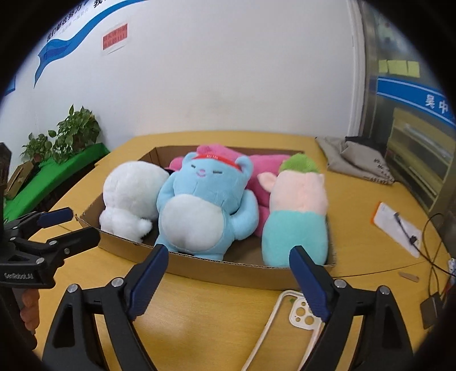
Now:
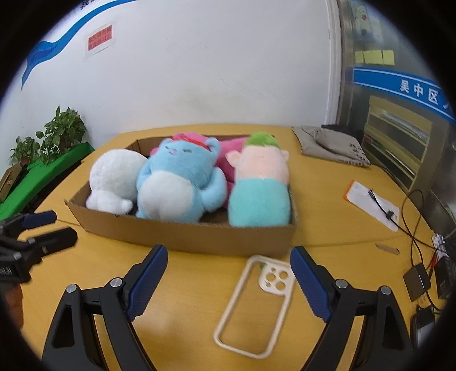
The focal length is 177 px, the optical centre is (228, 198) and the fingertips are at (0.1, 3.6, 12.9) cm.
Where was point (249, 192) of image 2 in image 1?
[287, 226]
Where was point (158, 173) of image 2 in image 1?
[182, 196]
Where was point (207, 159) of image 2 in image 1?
[239, 182]
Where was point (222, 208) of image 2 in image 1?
[253, 235]
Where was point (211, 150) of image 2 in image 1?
[243, 171]
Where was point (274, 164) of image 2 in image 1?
[315, 194]
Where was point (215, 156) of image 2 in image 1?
[247, 178]
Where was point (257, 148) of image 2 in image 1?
[296, 174]
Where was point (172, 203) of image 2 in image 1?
[200, 233]
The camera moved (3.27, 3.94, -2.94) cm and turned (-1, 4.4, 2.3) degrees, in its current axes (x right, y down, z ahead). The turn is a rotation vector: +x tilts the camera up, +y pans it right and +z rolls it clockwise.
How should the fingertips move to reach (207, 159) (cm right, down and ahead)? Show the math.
Same point in image 1: (239, 182)
Lens distortion: small
Without the rotation = (239, 182) rotated by (1, -4.4, -2.3) degrees = (225, 179)
Disparity in y = 179 - 159 = 20 px
Pixels from centre = 179 - 198 = -19 px
Depth = (focal length * move down - pixels from centre * move ahead) / disparity = (177 * 3.94 - (-19) * (-2.94)) / 20 = (697.38 - 55.86) / 20 = 641.52 / 20 = 32.1 cm
Right of the camera = (x - centre x) * depth / focal length = (207 - 228) * 32.1 / 177 = -3.8 cm
Down from the camera = (y - centre y) * depth / focal length = (159 - 198) * 32.1 / 177 = -7.1 cm
Offset = (right, down, depth) - fingertips = (-3.8, -7.1, 32.1) - (0.1, 3.6, 12.9) = (-3.9, -10.7, 19.2) cm
If I closed now, would that point be between the fingertips? no
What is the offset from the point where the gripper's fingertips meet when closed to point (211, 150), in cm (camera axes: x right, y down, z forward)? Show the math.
Same point in image 1: (243, 171)
Lens distortion: small
Without the rotation = (243, 171) rotated by (1, -4.4, -2.3) degrees = (228, 168)
Disparity in y = 168 - 150 = 18 px
Pixels from centre = 168 - 198 = -30 px
Depth = (focal length * move down - pixels from centre * move ahead) / disparity = (177 * 3.94 - (-30) * (-2.94)) / 18 = (697.38 - 88.2) / 18 = 609.18 / 18 = 33.8 cm
Right of the camera = (x - centre x) * depth / focal length = (211 - 228) * 33.8 / 177 = -3.2 cm
Down from the camera = (y - centre y) * depth / focal length = (150 - 198) * 33.8 / 177 = -9.2 cm
Offset = (right, down, depth) - fingertips = (-3.2, -9.2, 33.8) - (0.1, 3.6, 12.9) = (-3.3, -12.8, 20.9) cm
If I closed now, would that point be between the fingertips? no
